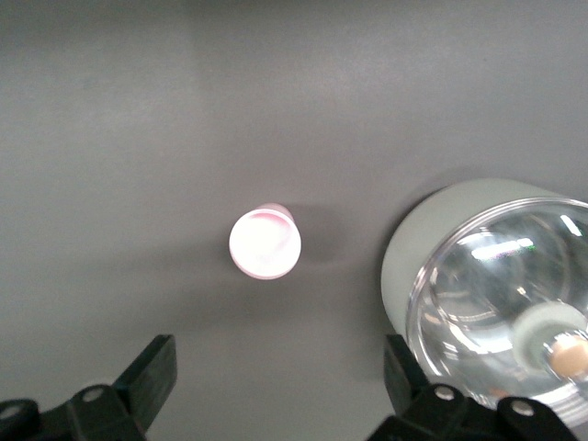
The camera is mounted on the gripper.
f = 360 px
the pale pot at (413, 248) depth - 0.380 meters
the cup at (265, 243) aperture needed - 0.079 meters
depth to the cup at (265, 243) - 0.405 meters
